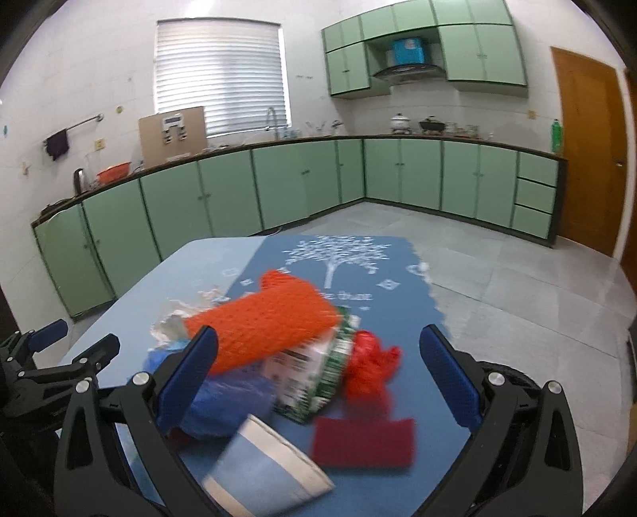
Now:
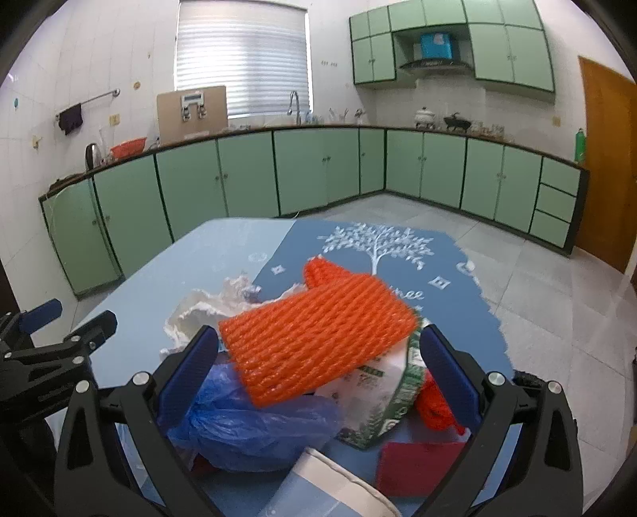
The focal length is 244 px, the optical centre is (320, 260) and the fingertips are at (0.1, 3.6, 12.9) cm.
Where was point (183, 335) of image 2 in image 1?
[165, 336]
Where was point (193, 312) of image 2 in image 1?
[171, 317]
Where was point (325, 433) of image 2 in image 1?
[261, 402]
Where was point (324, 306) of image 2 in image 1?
[257, 305]
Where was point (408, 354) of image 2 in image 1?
[331, 343]
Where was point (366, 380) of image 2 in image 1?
[296, 364]
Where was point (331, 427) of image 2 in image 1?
[266, 399]
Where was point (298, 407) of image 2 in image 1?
[236, 380]
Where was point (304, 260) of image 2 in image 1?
[263, 273]
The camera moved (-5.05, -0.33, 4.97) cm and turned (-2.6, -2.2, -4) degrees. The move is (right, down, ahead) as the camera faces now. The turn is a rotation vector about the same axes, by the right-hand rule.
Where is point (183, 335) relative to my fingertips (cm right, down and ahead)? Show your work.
Same point in image 1: (165, 336)
Lens distortion: too large to triangulate
Estimated depth ≈ 19.7 cm
Right of the camera ≈ -13.0 cm
Down from the camera ≈ 7.1 cm
Offset = (right, down, depth) - fingertips = (-13.0, 7.1, 19.7) - (0.1, 3.6, 12.9) = (-13.1, 3.5, 6.8) cm
Would closing now pinch that exact spot? no
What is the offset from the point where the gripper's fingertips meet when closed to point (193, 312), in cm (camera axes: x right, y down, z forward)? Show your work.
Same point in image 1: (171, 317)
Lens distortion: too large to triangulate
Estimated depth ≈ 19.1 cm
Right of the camera ≈ -11.2 cm
Down from the camera ≈ 4.6 cm
Offset = (right, down, depth) - fingertips = (-11.2, 4.6, 19.1) - (0.1, 3.6, 12.9) = (-11.3, 1.0, 6.2) cm
Would closing now pinch that exact spot? no
